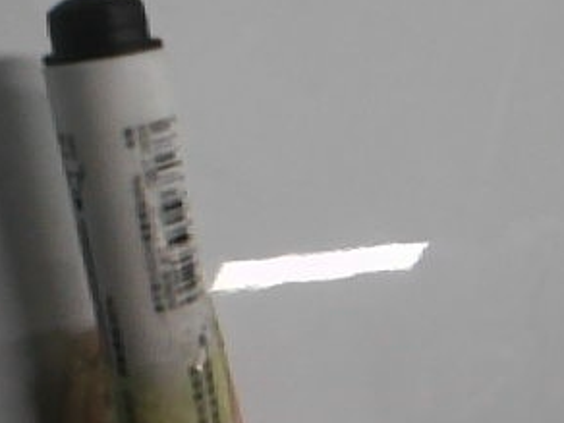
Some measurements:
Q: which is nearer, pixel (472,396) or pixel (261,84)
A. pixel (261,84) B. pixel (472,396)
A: A. pixel (261,84)
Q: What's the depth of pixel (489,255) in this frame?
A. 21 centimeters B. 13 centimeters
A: A. 21 centimeters
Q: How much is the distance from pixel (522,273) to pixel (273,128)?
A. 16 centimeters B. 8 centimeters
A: B. 8 centimeters
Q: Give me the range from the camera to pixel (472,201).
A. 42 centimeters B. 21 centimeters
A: B. 21 centimeters
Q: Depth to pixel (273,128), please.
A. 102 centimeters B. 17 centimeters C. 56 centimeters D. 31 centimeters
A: B. 17 centimeters
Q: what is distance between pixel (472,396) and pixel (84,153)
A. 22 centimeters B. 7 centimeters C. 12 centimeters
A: C. 12 centimeters
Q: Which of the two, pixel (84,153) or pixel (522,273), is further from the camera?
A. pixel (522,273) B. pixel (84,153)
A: A. pixel (522,273)
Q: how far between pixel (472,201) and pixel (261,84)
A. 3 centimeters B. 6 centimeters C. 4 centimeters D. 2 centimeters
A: B. 6 centimeters
